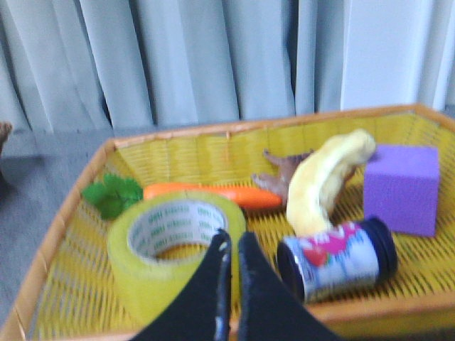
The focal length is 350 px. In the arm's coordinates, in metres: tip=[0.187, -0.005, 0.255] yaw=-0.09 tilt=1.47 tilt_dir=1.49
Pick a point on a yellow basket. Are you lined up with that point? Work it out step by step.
Yellow basket: pixel (67, 298)
Spot straight below the gripper: below the picture
Gap right in the picture ≈ -0.128 m
Gap up in the picture ≈ 0.092 m
Picture right, in the arm's axes = (cos(yaw), sin(yaw)) = (cos(-0.09), sin(-0.09)) = (0.996, -0.090)
Picture up, in the arm's axes = (-sin(yaw), cos(yaw)) = (0.090, 0.996)
Move = gap right · picture right + gap up · picture up = -0.128 · (0.996, -0.090) + 0.092 · (0.090, 0.996) = (-0.119, 0.103) m
Target = tip + move = (0.187, -0.005) + (-0.119, 0.103) = (0.068, 0.098) m
Length of the move = √((-0.119)² + 0.103²) = 0.157 m
Lined up (within 0.02 m)? 0.157 ≥ 0.02, so no
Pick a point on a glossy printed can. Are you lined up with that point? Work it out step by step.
Glossy printed can: pixel (351, 256)
Spot straight below the gripper: below the picture
Gap right in the picture ≈ 0.077 m
Gap up in the picture ≈ 0.103 m
Picture right, in the arm's axes = (cos(yaw), sin(yaw)) = (cos(-0.09), sin(-0.09)) = (0.996, -0.090)
Picture up, in the arm's axes = (-sin(yaw), cos(yaw)) = (0.090, 0.996)
Move = gap right · picture right + gap up · picture up = 0.077 · (0.996, -0.090) + 0.103 · (0.090, 0.996) = (0.086, 0.096) m
Target = tip + move = (0.187, -0.005) + (0.086, 0.096) = (0.273, 0.091) m
Length of the move = √(0.086² + 0.096²) = 0.129 m
Lined up (within 0.02 m)? 0.129 ≥ 0.02, so no
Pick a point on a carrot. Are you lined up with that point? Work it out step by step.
Carrot: pixel (250, 198)
Spot straight below the gripper: below the picture
Gap right in the picture ≈ 0.011 m
Gap up in the picture ≈ 0.216 m
Picture right, in the arm's axes = (cos(yaw), sin(yaw)) = (cos(-0.09), sin(-0.09)) = (0.996, -0.090)
Picture up, in the arm's axes = (-sin(yaw), cos(yaw)) = (0.090, 0.996)
Move = gap right · picture right + gap up · picture up = 0.011 · (0.996, -0.090) + 0.216 · (0.090, 0.996) = (0.030, 0.214) m
Target = tip + move = (0.187, -0.005) + (0.030, 0.214) = (0.217, 0.209) m
Length of the move = √(0.030² + 0.214²) = 0.216 m
Lined up (within 0.02 m)? 0.216 ≥ 0.02, so no
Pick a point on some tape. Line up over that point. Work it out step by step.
Tape: pixel (169, 220)
Spot straight below the gripper: below the picture
Gap right in the picture ≈ -0.067 m
Gap up in the picture ≈ 0.178 m
Picture right, in the arm's axes = (cos(yaw), sin(yaw)) = (cos(-0.09), sin(-0.09)) = (0.996, -0.090)
Picture up, in the arm's axes = (-sin(yaw), cos(yaw)) = (0.090, 0.996)
Move = gap right · picture right + gap up · picture up = -0.067 · (0.996, -0.090) + 0.178 · (0.090, 0.996) = (-0.051, 0.183) m
Target = tip + move = (0.187, -0.005) + (-0.051, 0.183) = (0.136, 0.178) m
Length of the move = √((-0.051)² + 0.183²) = 0.190 m
Already lined up (within 0.02 m)? 0.190 ≥ 0.02, so no
